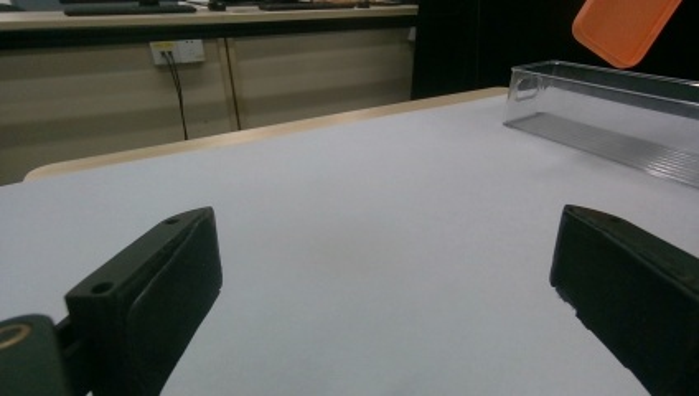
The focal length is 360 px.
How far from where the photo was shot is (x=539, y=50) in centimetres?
112.2

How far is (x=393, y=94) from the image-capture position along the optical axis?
1.884 meters

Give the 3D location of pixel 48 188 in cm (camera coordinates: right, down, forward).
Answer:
(-27.0, -0.8, 31.9)

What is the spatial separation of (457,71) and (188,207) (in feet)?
4.425

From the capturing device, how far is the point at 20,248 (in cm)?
24.8

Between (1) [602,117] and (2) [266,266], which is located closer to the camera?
(2) [266,266]

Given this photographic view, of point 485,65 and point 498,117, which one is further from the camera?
point 485,65

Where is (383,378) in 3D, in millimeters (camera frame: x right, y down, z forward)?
(16, 86, 168)

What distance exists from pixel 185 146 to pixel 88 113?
3.281 feet

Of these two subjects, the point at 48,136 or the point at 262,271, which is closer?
the point at 262,271

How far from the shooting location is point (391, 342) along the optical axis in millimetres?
185

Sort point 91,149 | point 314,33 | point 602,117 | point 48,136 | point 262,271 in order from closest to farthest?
point 262,271 < point 602,117 < point 48,136 < point 91,149 < point 314,33

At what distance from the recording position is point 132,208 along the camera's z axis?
29.3 centimetres

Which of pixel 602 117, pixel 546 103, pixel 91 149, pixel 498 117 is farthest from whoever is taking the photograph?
pixel 91 149

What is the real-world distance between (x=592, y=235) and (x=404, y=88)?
1938mm

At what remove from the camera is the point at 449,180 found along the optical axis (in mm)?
339

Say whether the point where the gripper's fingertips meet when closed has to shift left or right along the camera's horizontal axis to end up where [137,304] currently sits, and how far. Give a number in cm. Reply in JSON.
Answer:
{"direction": "left", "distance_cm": 4.6}

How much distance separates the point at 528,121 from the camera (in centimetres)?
44.4

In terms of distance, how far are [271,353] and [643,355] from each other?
0.506ft

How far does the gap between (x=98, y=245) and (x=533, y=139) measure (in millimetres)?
452

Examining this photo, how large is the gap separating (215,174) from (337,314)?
210 mm

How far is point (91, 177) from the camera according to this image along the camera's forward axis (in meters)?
0.340

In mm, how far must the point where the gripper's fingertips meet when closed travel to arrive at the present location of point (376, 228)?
160

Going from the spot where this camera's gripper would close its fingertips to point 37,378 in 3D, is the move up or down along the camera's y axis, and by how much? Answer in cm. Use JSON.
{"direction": "down", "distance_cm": 1.6}

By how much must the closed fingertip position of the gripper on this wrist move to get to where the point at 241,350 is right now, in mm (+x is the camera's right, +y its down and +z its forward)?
(-65, 71, 68)

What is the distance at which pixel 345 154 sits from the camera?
15.35 inches

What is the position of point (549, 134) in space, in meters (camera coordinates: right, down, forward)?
(0.241, -0.076, 0.426)
